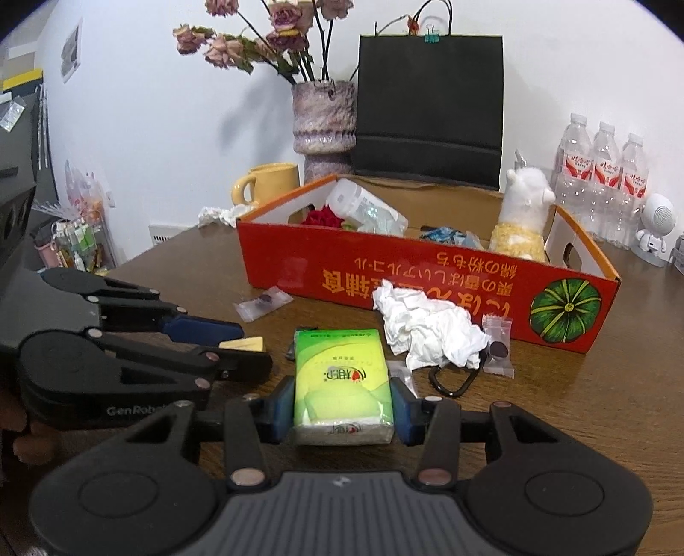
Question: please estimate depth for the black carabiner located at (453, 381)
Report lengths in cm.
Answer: Approx. 20.1 cm.

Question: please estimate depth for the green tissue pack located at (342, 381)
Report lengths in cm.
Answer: Approx. 14.1 cm.

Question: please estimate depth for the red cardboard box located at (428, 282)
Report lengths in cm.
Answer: Approx. 23.6 cm.

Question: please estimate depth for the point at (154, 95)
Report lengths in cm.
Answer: Approx. 79.6 cm.

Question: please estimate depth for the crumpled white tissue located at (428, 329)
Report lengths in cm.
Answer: Approx. 20.9 cm.

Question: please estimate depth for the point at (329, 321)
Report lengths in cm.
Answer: Approx. 26.4 cm.

